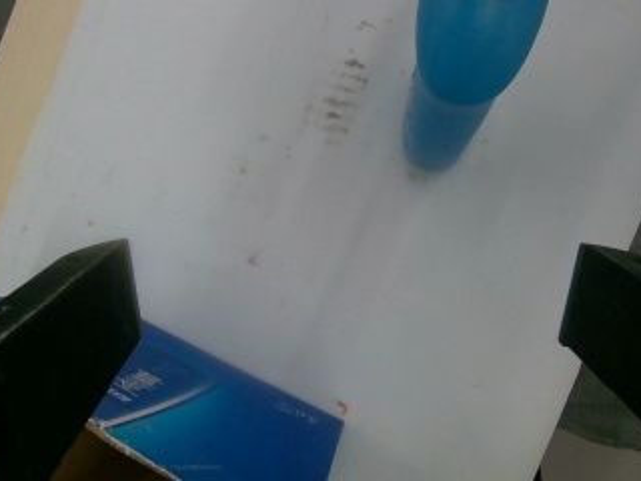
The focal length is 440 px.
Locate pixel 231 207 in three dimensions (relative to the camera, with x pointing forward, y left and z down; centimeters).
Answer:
(36.5, 7.6, -2.8)

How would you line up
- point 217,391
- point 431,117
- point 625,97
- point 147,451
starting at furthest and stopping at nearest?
point 625,97 > point 217,391 > point 431,117 > point 147,451

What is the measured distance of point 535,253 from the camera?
1.072 ft

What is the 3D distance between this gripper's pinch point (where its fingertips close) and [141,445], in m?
0.150

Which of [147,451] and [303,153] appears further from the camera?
[303,153]

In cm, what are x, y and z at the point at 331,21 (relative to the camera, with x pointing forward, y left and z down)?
(36.0, -0.9, -18.2)

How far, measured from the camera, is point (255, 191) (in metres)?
0.362

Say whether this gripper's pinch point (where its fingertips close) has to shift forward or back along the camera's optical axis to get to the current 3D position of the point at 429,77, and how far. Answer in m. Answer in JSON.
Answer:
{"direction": "forward", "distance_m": 0.086}

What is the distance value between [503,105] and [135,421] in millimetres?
327

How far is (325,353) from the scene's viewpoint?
34.6 cm

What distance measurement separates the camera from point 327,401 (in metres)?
0.343

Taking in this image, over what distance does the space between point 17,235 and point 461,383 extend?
1.353ft

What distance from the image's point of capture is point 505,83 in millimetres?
193

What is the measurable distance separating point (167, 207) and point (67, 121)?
0.133m

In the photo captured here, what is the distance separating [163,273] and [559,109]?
1.121 ft

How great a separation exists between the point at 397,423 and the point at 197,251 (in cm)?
21.2

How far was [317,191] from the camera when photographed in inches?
13.93

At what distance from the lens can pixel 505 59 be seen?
183mm

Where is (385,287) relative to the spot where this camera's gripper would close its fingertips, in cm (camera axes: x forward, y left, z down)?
(22.8, -4.5, 2.9)

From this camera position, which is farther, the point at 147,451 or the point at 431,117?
the point at 431,117

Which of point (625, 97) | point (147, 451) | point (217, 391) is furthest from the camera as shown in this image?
point (625, 97)

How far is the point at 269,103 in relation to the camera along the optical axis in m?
0.365

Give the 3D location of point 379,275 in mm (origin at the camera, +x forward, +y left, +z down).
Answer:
(343, -46, 27)

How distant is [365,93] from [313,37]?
0.218 ft

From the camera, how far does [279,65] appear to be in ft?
1.197

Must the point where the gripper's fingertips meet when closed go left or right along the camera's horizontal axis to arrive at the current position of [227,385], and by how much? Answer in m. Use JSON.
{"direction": "left", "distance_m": 0.073}
